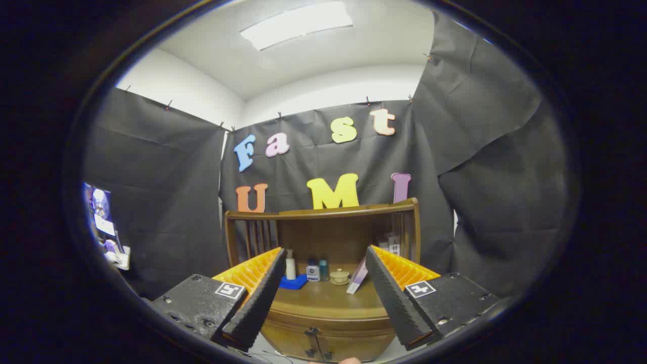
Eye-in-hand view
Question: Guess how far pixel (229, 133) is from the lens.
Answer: 148.9 cm

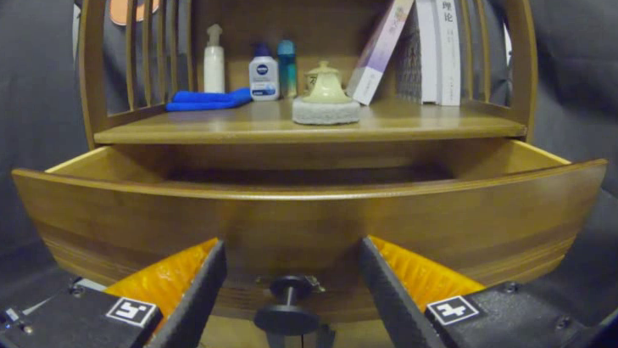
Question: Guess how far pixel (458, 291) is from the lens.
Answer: 8.8 cm

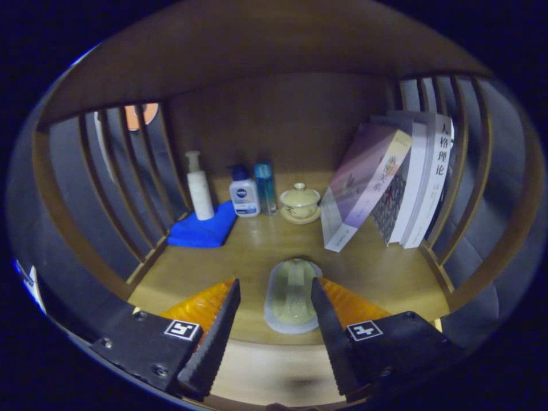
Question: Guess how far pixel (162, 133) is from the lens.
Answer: 34.8 cm

